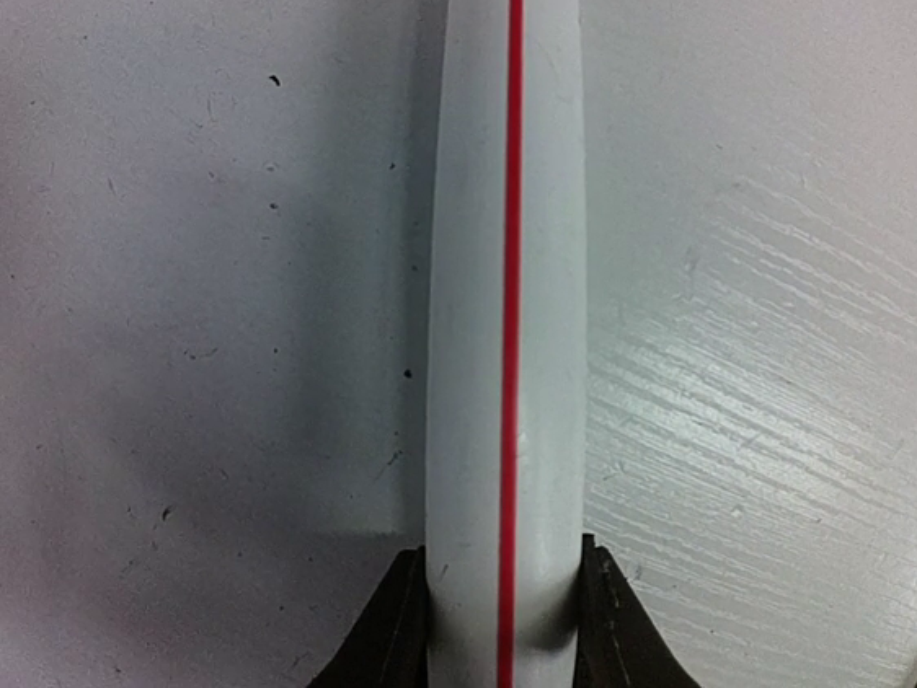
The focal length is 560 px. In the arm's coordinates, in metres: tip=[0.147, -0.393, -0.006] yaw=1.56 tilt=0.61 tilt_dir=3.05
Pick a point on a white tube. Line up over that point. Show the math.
White tube: at (465, 357)
Going straight down, the gripper lands at: (509, 565)
Offset right in the image ~ -0.007 m
Offset up in the image ~ 0.039 m
Image right, in the arm's axes = (cos(yaw), sin(yaw)) = (cos(1.56), sin(1.56)) = (0.011, 1.000)
Image up, in the arm's axes = (-sin(yaw), cos(yaw)) = (-1.000, 0.011)
Move = offset right * image right + offset up * image up = -0.007 * (0.011, 1.000) + 0.039 * (-1.000, 0.011) = (-0.039, -0.007) m
Goal = tip + move = (0.147, -0.393) + (-0.039, -0.007) = (0.108, -0.400) m
Length of the move = sqrt((-0.039)**2 + (-0.007)**2) = 0.040 m
Lined up before moving (within 0.02 m)? 0.040 >= 0.02, so no
